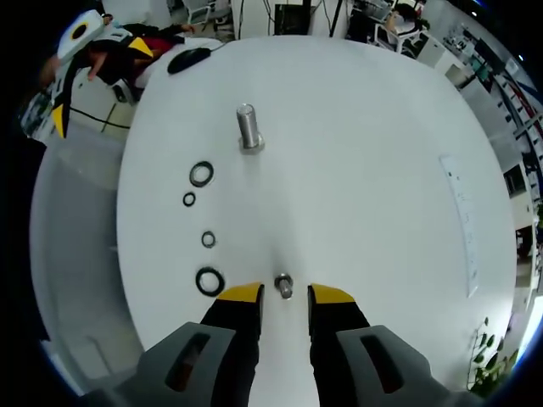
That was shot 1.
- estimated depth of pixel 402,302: 170 millimeters
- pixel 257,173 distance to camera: 210 millimeters
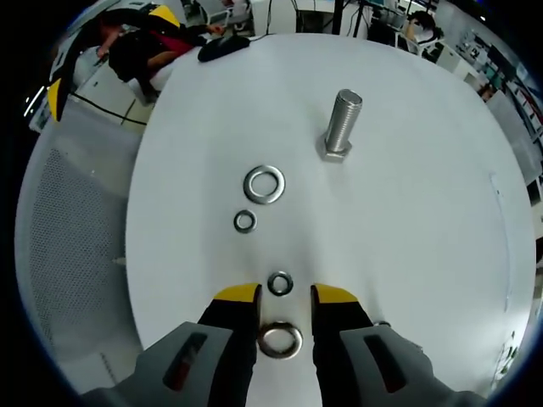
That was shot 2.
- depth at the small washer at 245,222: 141 millimeters
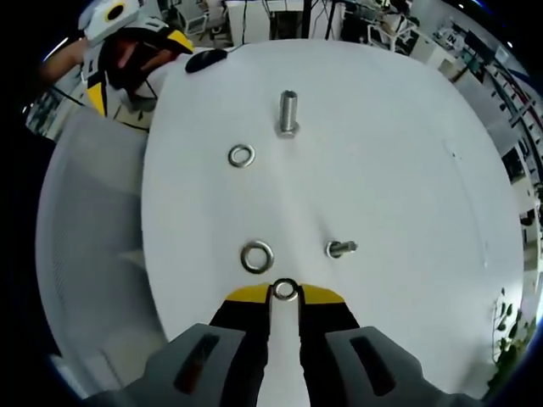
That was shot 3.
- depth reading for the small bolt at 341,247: 154 millimeters
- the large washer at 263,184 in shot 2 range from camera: 150 millimeters
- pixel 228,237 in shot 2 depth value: 137 millimeters
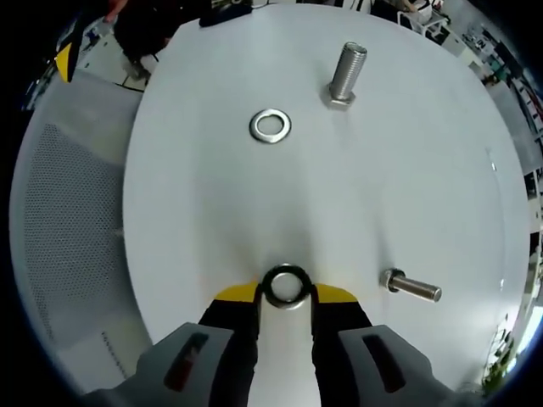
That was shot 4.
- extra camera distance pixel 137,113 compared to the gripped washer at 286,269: 30 millimeters
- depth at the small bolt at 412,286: 84 millimeters
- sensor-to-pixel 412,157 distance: 135 millimeters
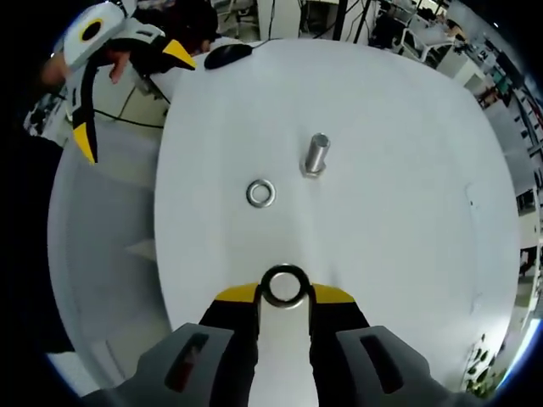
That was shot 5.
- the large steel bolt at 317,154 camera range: 174 millimeters
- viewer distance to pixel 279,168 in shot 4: 134 millimeters
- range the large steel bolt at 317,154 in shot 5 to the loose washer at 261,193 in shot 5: 83 millimeters
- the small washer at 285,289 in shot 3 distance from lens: 125 millimeters
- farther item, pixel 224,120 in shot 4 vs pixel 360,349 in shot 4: pixel 224,120 in shot 4
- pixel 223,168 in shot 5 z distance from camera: 228 millimeters
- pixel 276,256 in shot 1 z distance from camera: 186 millimeters
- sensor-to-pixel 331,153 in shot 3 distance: 223 millimeters
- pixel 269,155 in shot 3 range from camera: 222 millimeters
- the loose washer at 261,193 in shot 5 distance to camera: 219 millimeters
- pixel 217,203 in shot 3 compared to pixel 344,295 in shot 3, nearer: pixel 344,295 in shot 3
